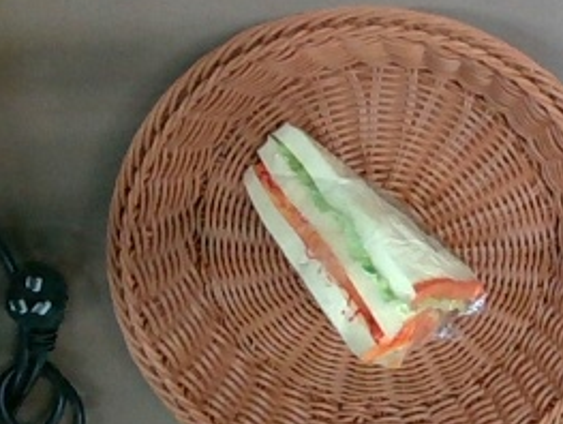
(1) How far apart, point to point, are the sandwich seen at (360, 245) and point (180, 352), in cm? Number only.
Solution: 15.6
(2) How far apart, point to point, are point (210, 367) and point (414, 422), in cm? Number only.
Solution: 13.0
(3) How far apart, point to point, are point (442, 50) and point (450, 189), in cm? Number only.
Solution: 9.0
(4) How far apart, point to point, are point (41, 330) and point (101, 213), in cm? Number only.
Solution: 8.1
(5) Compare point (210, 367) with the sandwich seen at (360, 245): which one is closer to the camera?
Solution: sandwich seen at (360, 245)
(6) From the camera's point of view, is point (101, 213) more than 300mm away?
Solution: Yes.
